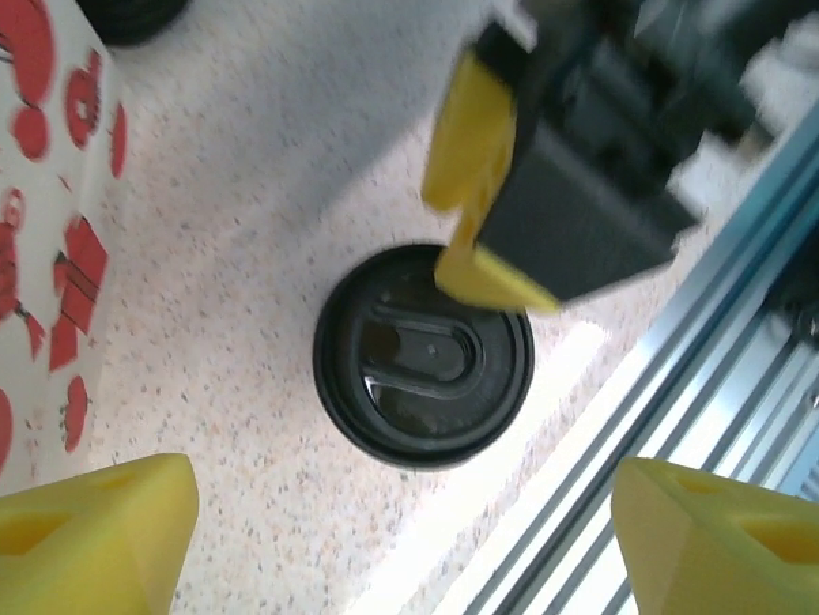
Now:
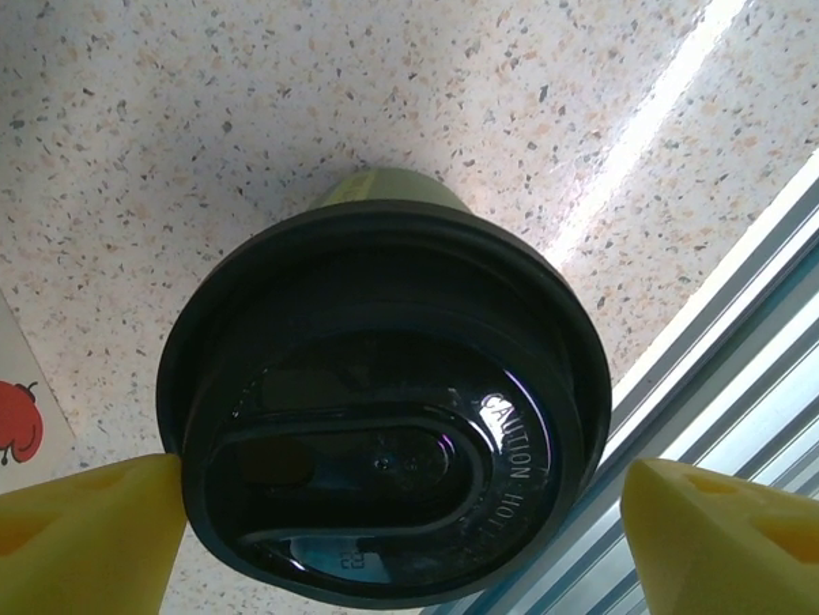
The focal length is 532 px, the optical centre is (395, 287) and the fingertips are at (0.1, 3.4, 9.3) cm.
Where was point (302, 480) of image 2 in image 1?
[391, 357]
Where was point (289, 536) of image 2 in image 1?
[376, 381]
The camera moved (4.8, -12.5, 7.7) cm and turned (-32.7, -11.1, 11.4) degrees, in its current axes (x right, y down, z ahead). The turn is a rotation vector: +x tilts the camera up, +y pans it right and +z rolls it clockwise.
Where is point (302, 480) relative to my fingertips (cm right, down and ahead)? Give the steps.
Same point in image 1: (391, 357)
Lens distortion: small
Corrected for the turn = (391, 357) rotated by (32.7, 11.1, -11.4) degrees = (484, 24)
Shift in y = 24 - 480 = -456 px
Pixels from centre = 24 - 287 = -263 px
Depth = (focal length * move down - pixels from centre * move ahead) / shift = (532 * (-12.5) - (-263) * 7.7) / (-456) = (-6650 - (-2025.1)) / (-456) = -4624.9 / (-456) = 10.1 cm
Right of the camera = (x - centre x) * depth / focal length = (302 - 395) * 10.1 / 532 = -1.8 cm
Down from the camera = (y - centre y) * depth / focal length = (480 - 287) * 10.1 / 532 = 3.7 cm
From the fingertips = (right, down, depth) - fingertips = (-1.8, 3.7, 10.1) - (0.1, 3.4, 9.3) = (-1.9, 0.3, 0.8) cm
Between the fingers? maybe
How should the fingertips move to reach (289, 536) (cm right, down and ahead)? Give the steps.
Same point in image 1: (376, 381)
Lens distortion: small
Corrected for the turn = (376, 381) rotated by (32.7, 11.1, -11.4) degrees = (472, 56)
Shift in y = 56 - 536 = -480 px
Pixels from centre = 56 - 287 = -231 px
Depth = (focal length * move down - pixels from centre * move ahead) / shift = (532 * (-12.5) - (-231) * 7.7) / (-480) = (-6650 - (-1778.7)) / (-480) = -4871.3 / (-480) = 10.1 cm
Right of the camera = (x - centre x) * depth / focal length = (289 - 395) * 10.1 / 532 = -2.0 cm
Down from the camera = (y - centre y) * depth / focal length = (536 - 287) * 10.1 / 532 = 4.7 cm
From the fingertips = (right, down, depth) - fingertips = (-2.0, 4.7, 10.1) - (0.1, 3.4, 9.3) = (-2.1, 1.3, 0.8) cm
Between the fingers? maybe
